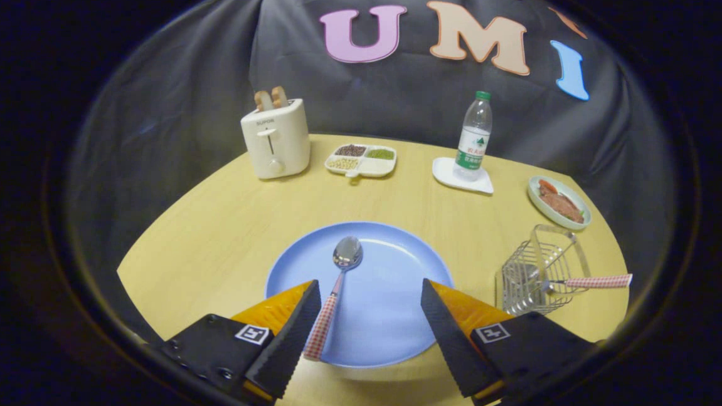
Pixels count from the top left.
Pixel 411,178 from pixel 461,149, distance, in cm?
~13.5 cm
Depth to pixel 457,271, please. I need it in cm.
~23.5 cm
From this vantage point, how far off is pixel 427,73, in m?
~0.489 m
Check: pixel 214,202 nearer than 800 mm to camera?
yes
